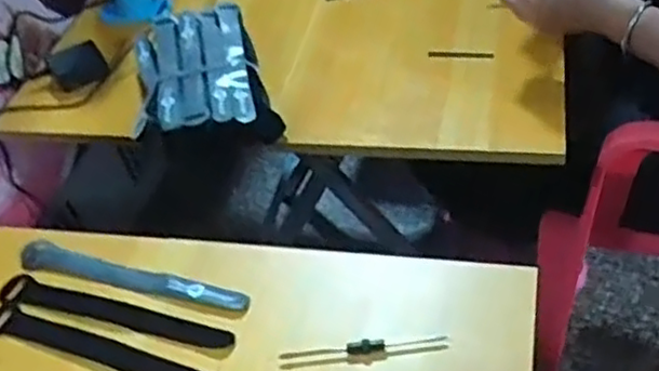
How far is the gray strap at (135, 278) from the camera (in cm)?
56.4
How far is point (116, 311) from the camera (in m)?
0.54
